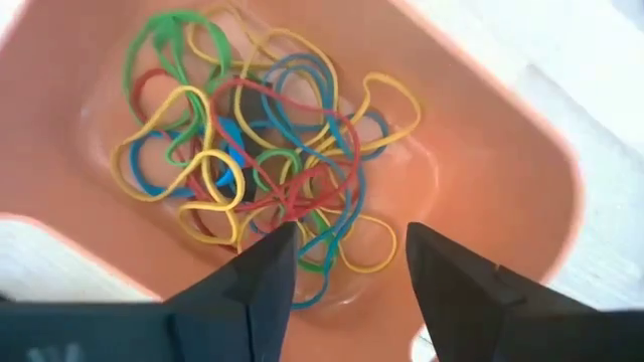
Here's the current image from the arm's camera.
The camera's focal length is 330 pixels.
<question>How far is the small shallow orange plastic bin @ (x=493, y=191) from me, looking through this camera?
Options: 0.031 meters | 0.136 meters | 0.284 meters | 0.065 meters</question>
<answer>0.136 meters</answer>
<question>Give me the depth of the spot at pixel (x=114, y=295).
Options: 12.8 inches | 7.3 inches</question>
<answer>7.3 inches</answer>
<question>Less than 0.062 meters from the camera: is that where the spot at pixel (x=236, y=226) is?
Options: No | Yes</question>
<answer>No</answer>
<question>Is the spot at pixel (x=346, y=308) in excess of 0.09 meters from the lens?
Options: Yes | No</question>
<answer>Yes</answer>
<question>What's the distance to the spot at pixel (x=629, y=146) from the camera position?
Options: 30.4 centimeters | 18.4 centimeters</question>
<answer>18.4 centimeters</answer>
